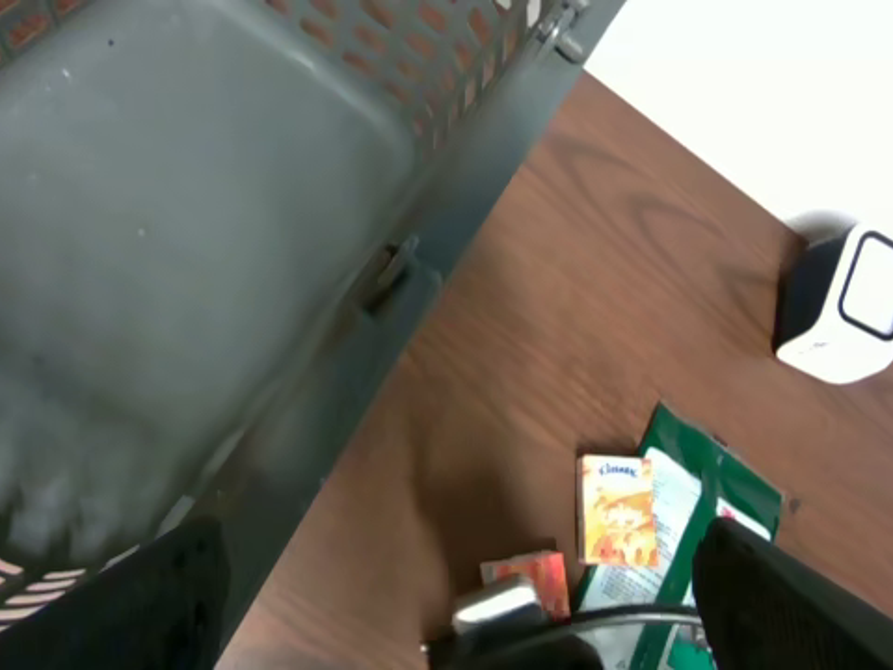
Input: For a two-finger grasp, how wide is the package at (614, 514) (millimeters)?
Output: 52 millimeters.
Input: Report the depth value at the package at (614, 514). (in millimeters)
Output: 418 millimeters.
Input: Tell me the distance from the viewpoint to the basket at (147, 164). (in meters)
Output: 0.381 meters.
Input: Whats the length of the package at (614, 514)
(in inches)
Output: 2.9 inches.
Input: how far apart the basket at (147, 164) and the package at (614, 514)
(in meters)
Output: 0.386 meters.
